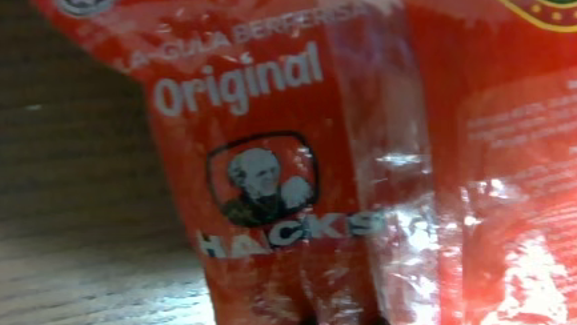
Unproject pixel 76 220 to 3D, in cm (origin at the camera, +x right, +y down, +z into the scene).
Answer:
(-4.3, 1.2, 9.4)

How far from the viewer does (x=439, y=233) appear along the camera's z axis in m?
0.077

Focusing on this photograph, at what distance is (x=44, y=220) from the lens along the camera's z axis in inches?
3.67

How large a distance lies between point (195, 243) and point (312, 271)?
2.2 cm

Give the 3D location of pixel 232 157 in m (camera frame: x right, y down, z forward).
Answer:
(-0.009, -0.001, 0.074)

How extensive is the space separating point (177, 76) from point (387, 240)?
1.78 inches

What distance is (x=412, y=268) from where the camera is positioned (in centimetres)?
7.9

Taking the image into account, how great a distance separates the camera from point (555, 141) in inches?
2.88

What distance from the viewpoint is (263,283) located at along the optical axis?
0.081 metres

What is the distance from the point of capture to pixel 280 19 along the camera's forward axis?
0.069 meters

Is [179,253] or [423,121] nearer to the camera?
[423,121]

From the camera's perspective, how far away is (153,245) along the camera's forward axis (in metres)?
0.099

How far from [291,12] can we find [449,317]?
0.214 feet

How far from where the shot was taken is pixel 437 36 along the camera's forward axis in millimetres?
70

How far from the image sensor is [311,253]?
78 millimetres

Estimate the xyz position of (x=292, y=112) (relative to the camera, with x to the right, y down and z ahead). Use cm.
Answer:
(0.1, -0.8, 7.2)

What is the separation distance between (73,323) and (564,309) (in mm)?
108

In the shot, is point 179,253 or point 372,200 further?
point 179,253
